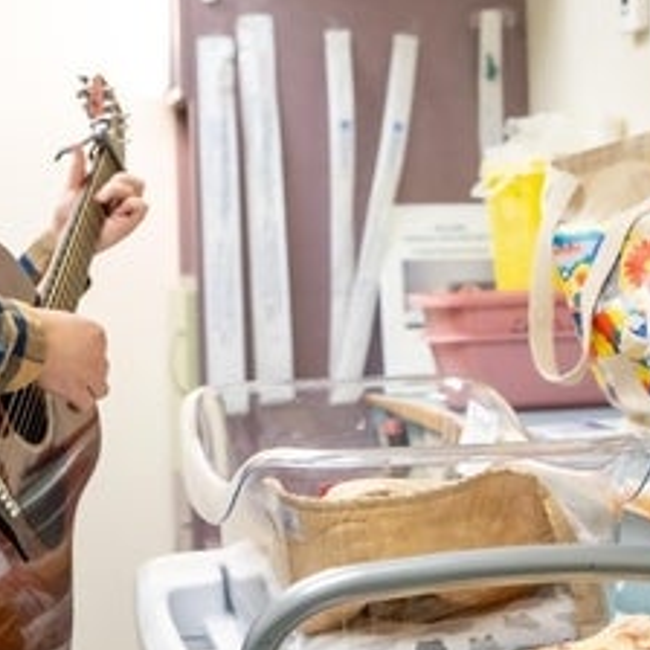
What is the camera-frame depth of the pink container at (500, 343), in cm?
198.9
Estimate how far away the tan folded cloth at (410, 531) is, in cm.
126.6
